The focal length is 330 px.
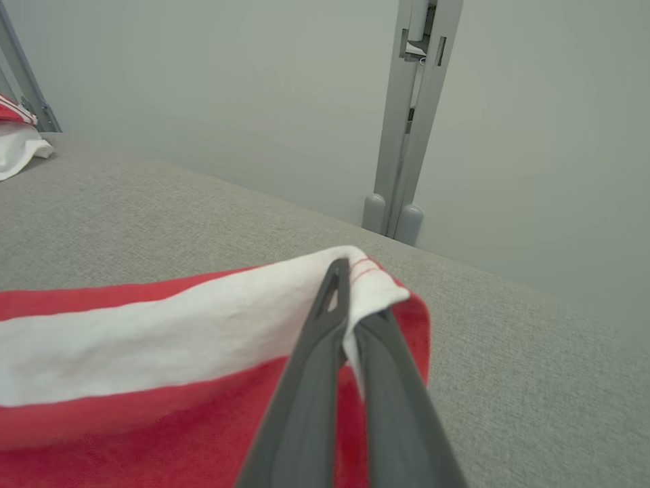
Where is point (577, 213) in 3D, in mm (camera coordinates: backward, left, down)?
(-466, -370, -44)

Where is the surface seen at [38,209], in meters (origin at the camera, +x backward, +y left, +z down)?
(-0.328, 0.280, -0.034)

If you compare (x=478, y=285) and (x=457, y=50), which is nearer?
(x=478, y=285)

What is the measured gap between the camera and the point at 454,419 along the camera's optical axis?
0.625 ft

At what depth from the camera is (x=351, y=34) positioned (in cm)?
47.4

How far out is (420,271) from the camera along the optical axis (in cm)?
29.2

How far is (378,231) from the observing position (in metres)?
0.644

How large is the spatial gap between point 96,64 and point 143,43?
18.0 cm

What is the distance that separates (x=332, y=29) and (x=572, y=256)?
506mm

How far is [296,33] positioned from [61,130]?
854 mm

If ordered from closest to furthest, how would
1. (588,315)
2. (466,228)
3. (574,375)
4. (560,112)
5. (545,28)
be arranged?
(574,375) < (588,315) < (545,28) < (560,112) < (466,228)

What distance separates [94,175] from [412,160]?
1.451 ft

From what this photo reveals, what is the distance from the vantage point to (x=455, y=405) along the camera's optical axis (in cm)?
19.7

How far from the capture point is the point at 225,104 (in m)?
0.648

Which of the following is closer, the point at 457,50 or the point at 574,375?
the point at 574,375

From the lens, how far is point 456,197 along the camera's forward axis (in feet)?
1.778

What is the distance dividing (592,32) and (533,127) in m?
0.118

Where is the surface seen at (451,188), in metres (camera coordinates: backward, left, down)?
(-0.537, -0.209, -0.091)

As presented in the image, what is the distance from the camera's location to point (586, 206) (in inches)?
17.90

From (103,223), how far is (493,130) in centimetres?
48.8

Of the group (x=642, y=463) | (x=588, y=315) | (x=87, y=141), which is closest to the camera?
(x=642, y=463)

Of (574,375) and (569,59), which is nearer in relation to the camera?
(574,375)

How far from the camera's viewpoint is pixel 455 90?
0.452 metres
